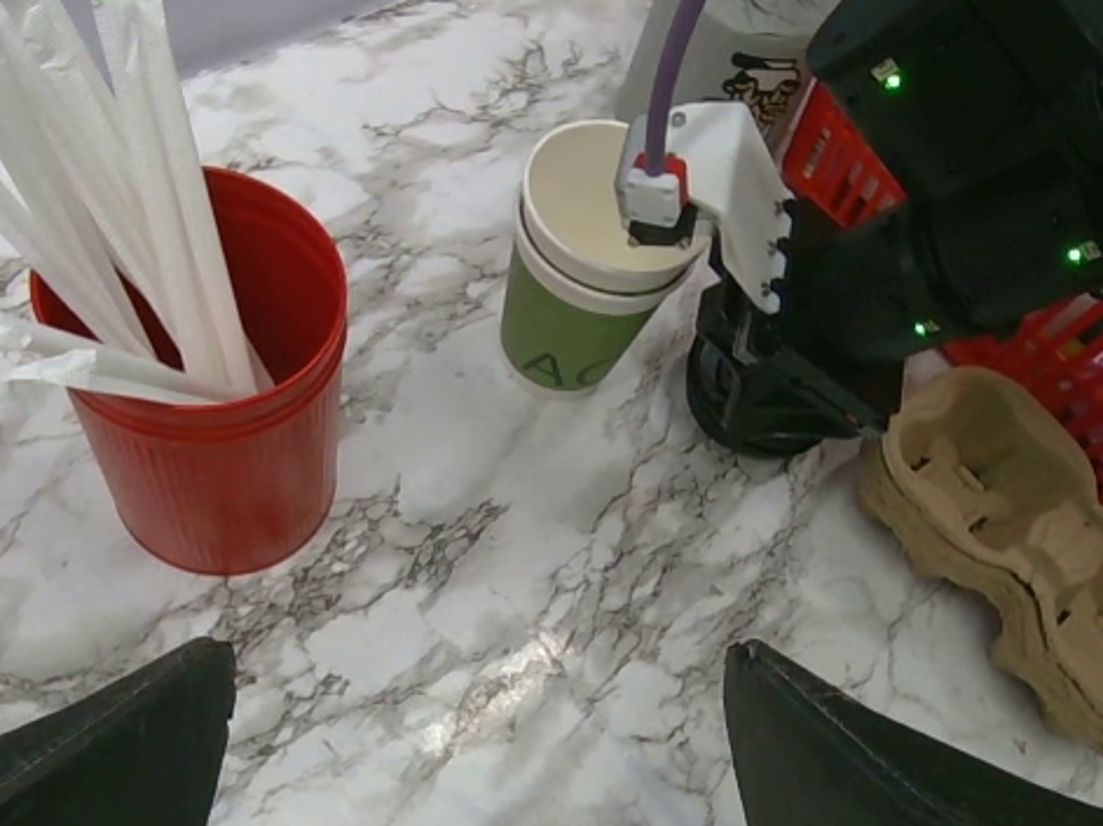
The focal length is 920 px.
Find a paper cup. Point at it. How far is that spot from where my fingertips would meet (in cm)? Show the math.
Where the fingertips would meet: at (475, 662), depth ≈ 14.9 cm
Paper cup: at (567, 197), depth ≈ 40.5 cm
Forward = object depth - fingertip depth = 40.5 - 14.9 = 25.6 cm
Right of the fingertips ≈ 3.0 cm
Down from the fingertips ≈ -17.3 cm
Distance = √(forward² + right² + down²) = √(25.6² + 3.0² + (-17.3)²) = 31.0 cm
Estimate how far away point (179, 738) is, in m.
0.126
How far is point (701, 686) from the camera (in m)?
0.462
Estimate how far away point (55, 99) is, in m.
0.290
